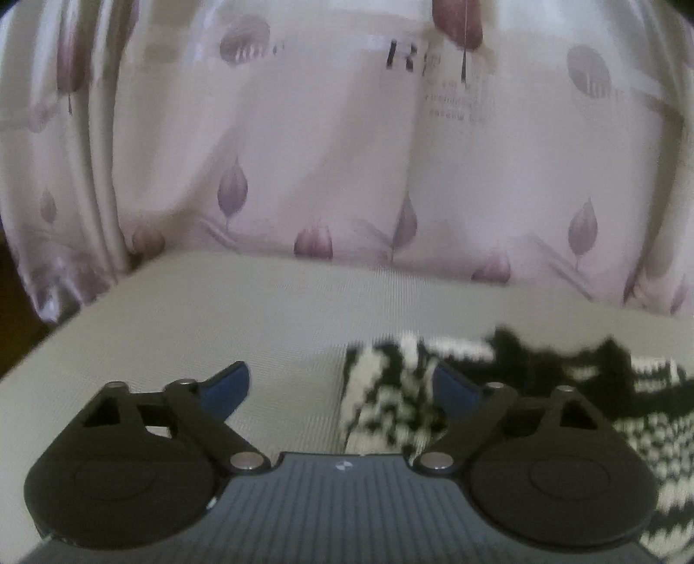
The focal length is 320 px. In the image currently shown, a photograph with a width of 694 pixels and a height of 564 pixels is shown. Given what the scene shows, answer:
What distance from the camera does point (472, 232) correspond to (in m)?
0.397

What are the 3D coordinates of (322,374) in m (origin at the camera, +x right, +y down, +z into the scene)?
(-0.018, 0.074, 0.271)

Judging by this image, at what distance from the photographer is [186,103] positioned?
1.183 ft

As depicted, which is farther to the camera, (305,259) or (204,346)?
(305,259)

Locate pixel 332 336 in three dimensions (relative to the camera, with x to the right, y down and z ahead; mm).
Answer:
(-11, 48, 318)

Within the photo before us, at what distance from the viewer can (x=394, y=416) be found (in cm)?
21.3

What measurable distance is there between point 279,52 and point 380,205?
25.2 centimetres

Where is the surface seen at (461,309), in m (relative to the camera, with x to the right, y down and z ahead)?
(0.142, 0.026, 0.370)

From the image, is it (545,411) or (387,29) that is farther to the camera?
(387,29)

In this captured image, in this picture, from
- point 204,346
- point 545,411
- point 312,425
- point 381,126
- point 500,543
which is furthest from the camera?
point 381,126

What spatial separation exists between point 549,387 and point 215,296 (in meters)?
0.378

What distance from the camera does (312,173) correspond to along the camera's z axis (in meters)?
0.416

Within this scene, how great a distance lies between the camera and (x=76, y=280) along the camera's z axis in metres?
0.613

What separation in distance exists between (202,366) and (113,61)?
45.3cm

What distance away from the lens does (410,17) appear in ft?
0.940

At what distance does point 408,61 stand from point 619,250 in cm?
41.8

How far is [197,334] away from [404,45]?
1.347 ft

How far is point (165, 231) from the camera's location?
467 millimetres

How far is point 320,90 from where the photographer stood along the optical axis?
0.358m

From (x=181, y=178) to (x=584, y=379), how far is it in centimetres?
57.8

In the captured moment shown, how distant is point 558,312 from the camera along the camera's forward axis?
0.369m

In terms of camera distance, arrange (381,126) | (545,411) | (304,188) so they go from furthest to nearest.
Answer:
(304,188)
(381,126)
(545,411)
